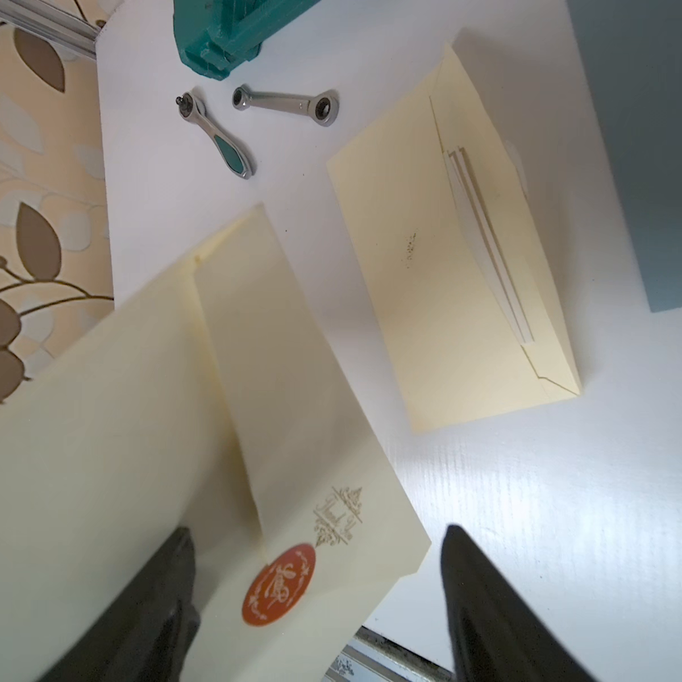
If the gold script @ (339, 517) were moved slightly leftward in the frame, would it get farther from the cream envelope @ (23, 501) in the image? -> no
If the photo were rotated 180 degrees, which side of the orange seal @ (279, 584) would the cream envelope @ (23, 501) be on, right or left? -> right
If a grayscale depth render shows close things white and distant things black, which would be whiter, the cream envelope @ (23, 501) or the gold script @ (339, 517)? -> the cream envelope
